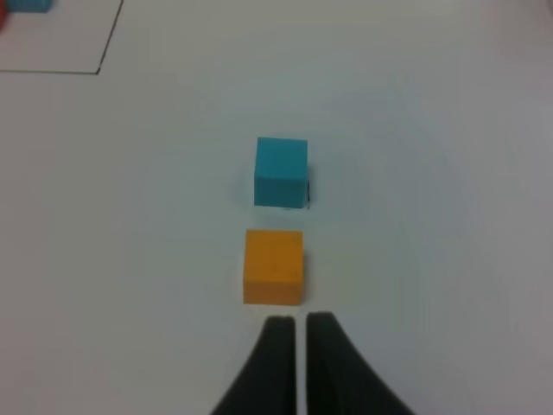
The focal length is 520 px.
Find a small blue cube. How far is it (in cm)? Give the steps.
Pixel: (281, 160)
Edge pixels: (279, 206), (283, 139)
Apparent size = √((283 - 279)² + (206 - 139)²) = 67 px
Real size ≈ 5.4 cm
Distance = focal length × real size / apparent size = 520 × 5.4 / 67 = 41.9 cm
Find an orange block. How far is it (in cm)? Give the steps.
Pixel: (273, 259)
Edge pixels: (273, 231), (273, 303)
Apparent size = 303 - 231 = 72 px
Real size ≈ 5.2 cm
Distance = focal length × real size / apparent size = 520 × 5.2 / 72 = 37.6 cm
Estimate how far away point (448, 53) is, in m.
0.555
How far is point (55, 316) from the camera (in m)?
0.368
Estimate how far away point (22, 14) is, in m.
0.563
